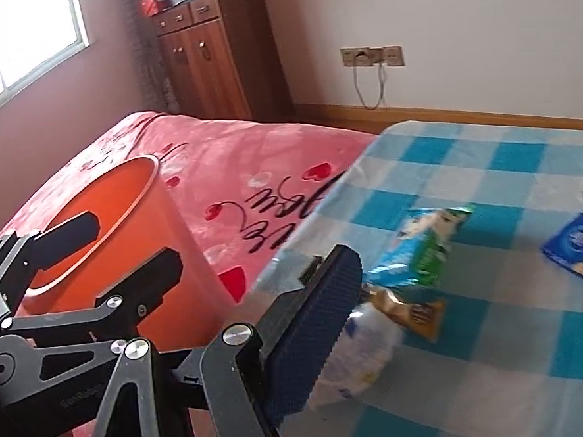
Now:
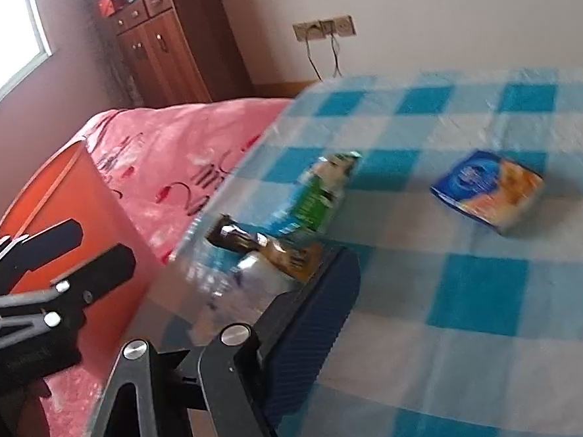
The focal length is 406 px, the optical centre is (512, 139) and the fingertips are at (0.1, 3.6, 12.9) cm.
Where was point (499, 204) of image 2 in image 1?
out of view
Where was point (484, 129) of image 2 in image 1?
[581, 191]
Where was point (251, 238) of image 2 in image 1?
[359, 287]
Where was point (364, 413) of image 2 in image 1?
out of view
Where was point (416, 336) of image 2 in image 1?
[541, 386]
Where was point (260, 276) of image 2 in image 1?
[378, 329]
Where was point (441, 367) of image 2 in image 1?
[566, 413]
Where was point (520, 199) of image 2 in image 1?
out of view
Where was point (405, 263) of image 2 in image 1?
[522, 319]
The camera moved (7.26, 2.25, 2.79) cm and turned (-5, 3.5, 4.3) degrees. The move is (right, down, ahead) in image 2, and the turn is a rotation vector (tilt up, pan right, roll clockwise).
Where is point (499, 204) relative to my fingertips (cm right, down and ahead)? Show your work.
Same point in image 1: out of view, so can't triangulate
Depth ≈ 27.8 cm
Right of the camera = (x − centre x) × depth ÷ focal length = (499 − 512) × 27.8 ÷ 406 = -0.9 cm
Down from the camera = (y − centre y) × depth ÷ focal length = (204 − 139) × 27.8 ÷ 406 = 4.5 cm
From the fingertips = (right, down, depth) − fingertips = (-0.9, 4.5, 27.8) − (0.1, 3.6, 12.9) = (-1.0, 0.9, 14.9) cm
Between the fingers? no
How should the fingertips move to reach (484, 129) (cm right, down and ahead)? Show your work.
Same point in image 1: (581, 191)
Lens distortion: small
Corrected for the turn = (581, 191) rotated by (5, -3.5, -4.3) degrees = (558, 151)
Shift in x = 558 − 484 = 74 px
Pixels from centre = 558 − 512 = 46 px
Depth = (focal length × move right − pixels from centre × move ahead) ÷ shift = (406 × 7.26 − 46 × 2.79) ÷ 74 = (2947.56 − 128.34) ÷ 74 = 2819.22 ÷ 74 = 38.1 cm
Right of the camera = (x − centre x) × depth ÷ focal length = (484 − 512) × 38.1 ÷ 406 = -2.6 cm
Down from the camera = (y − centre y) × depth ÷ focal length = (129 − 139) × 38.1 ÷ 406 = -0.9 cm
From the fingertips = (right, down, depth) − fingertips = (-2.6, -0.9, 38.1) − (0.1, 3.6, 12.9) = (-2.7, -4.5, 25.2) cm
Between the fingers? no
